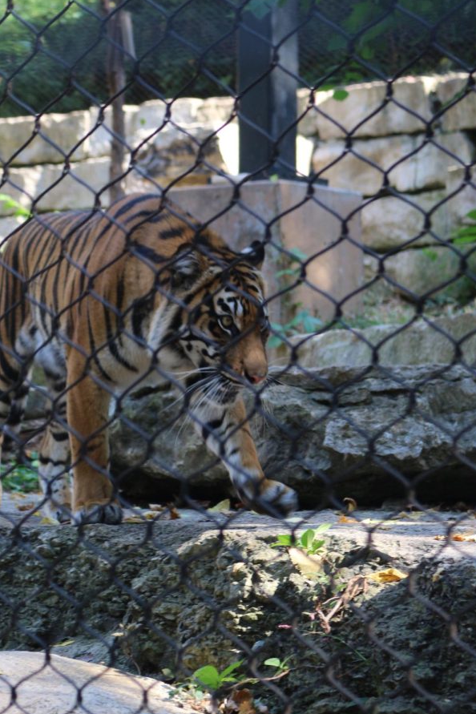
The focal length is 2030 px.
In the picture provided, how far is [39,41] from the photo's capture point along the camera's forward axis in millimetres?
4151

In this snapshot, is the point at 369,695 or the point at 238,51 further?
the point at 238,51

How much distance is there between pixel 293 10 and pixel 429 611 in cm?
991

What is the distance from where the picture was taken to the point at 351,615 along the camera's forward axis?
5.16 meters

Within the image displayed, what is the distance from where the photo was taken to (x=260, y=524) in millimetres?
6076

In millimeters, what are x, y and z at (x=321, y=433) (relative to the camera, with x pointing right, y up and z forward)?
(341, -313, 8258)

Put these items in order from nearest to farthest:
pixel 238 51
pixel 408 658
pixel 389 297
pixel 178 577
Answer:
pixel 408 658, pixel 178 577, pixel 238 51, pixel 389 297

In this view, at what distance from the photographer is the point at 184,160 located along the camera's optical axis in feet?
72.2

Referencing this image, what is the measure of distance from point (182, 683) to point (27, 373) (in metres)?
0.97

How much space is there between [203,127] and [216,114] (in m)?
1.65

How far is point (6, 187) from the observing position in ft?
87.2

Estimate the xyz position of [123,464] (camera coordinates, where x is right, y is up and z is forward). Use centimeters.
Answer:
(-52, -49, 923)

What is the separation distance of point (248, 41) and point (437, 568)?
9358mm

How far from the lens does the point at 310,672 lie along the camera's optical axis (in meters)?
5.26

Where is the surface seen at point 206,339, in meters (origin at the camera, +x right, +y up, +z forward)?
(-0.06, 0.03, 3.73)

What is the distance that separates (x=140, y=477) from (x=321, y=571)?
3.78m

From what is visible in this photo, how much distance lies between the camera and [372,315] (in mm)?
18689

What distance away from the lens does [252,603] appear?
5.56 meters

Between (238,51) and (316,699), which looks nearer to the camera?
(316,699)

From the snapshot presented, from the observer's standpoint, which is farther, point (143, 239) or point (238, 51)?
point (238, 51)

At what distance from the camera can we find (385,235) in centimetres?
2244

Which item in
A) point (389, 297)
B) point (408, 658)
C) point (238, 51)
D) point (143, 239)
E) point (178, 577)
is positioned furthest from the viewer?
point (389, 297)

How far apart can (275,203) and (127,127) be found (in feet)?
33.9
